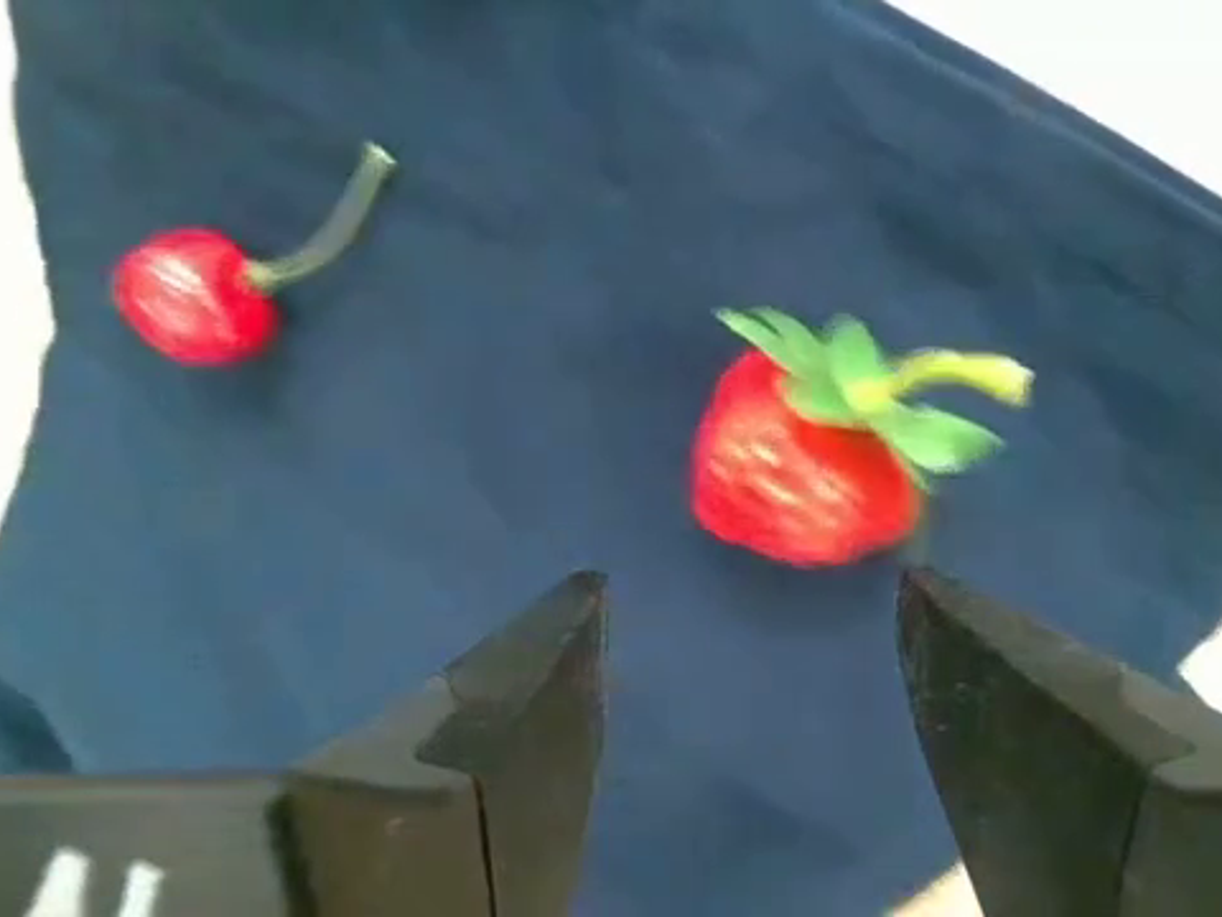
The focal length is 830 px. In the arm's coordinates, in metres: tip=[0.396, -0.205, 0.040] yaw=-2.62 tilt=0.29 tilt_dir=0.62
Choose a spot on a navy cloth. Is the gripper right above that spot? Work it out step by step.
Navy cloth: pixel (492, 383)
Spot straight below the gripper: (781, 558)
Gap right in the image ≈ -0.056 m
Gap up in the image ≈ 0.015 m
Image right, in the arm's axes = (cos(yaw), sin(yaw)) = (cos(-2.62), sin(-2.62)) = (-0.867, -0.498)
Image up, in the arm's axes = (-sin(yaw), cos(yaw)) = (0.498, -0.867)
Move = gap right × image right + gap up × image up = -0.056 × (-0.867, -0.498) + 0.015 × (0.498, -0.867) = (0.056, 0.015) m
Target = tip + move = (0.396, -0.205) + (0.056, 0.015) = (0.452, -0.190) m
Length of the move = √(0.056² + 0.015²) = 0.058 m
Lined up (within 0.02 m)? 0.058 ≥ 0.02, so no
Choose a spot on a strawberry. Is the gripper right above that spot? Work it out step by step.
Strawberry: pixel (803, 472)
Spot straight below the gripper: (781, 558)
Gap right in the image ≈ 0.002 m
Gap up in the image ≈ 0.014 m
Image right, in the arm's axes = (cos(yaw), sin(yaw)) = (cos(-2.62), sin(-2.62)) = (-0.867, -0.498)
Image up, in the arm's axes = (-sin(yaw), cos(yaw)) = (0.498, -0.867)
Move = gap right × image right + gap up × image up = 0.002 × (-0.867, -0.498) + 0.014 × (0.498, -0.867) = (0.005, -0.013) m
Target = tip + move = (0.396, -0.205) + (0.005, -0.013) = (0.401, -0.218) m
Length of the move = √(0.005² + (-0.013)²) = 0.014 m
Lined up (within 0.02 m)? 0.014 < 0.02, so yes
